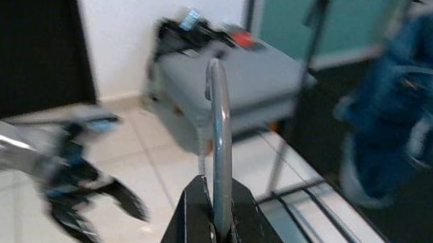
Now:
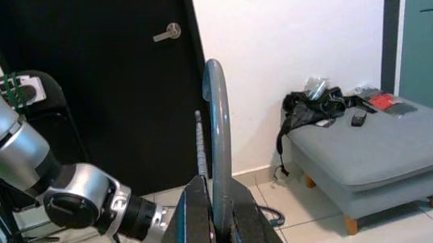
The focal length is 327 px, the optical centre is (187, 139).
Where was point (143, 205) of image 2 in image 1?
moved
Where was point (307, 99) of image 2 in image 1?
[178, 27]
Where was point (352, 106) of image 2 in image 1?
[216, 39]
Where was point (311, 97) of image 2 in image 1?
[182, 27]
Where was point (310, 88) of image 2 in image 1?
[180, 16]
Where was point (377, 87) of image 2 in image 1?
[239, 23]
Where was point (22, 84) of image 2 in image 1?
out of view
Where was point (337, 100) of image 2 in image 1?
[204, 31]
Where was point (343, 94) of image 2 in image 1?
[210, 27]
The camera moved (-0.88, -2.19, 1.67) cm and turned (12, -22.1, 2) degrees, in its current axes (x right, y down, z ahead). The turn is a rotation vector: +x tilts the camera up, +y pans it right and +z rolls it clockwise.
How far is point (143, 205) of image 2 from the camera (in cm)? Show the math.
Match in image 1: it moved, so can't triangulate
Depth by eye ≈ 41.1 cm
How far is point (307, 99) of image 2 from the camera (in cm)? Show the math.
Match in image 1: (178, 27)
Lens distortion: small
Without the rotation = (178, 27) rotated by (-12, 22.1, -2) degrees = (304, 94)
Shift in y = 94 − 99 = -5 px, too small to triangulate
Depth by eye ≈ 134.6 cm
